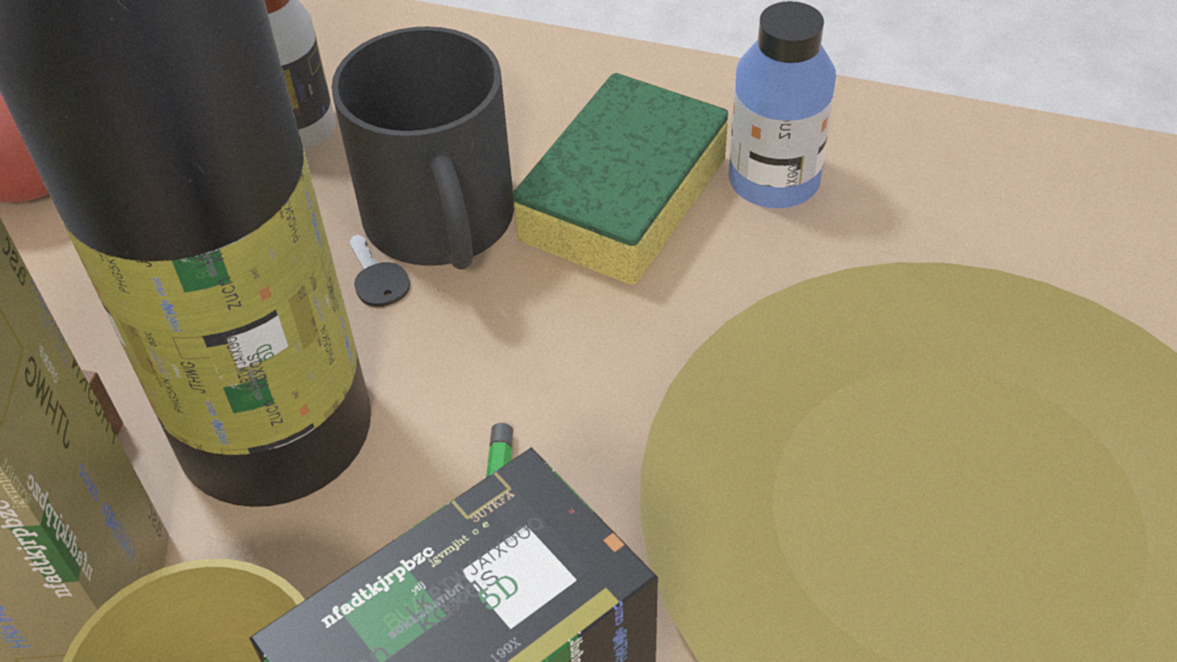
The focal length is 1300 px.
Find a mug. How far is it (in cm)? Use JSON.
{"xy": [431, 160], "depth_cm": 58.8}
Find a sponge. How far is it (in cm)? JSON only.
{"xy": [621, 177], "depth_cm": 63.4}
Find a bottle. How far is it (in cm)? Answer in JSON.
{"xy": [782, 108], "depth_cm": 61.5}
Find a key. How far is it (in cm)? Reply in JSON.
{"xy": [377, 278], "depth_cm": 63.8}
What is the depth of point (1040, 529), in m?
0.536
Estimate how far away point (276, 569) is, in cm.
53.9
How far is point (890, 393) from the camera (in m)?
0.583
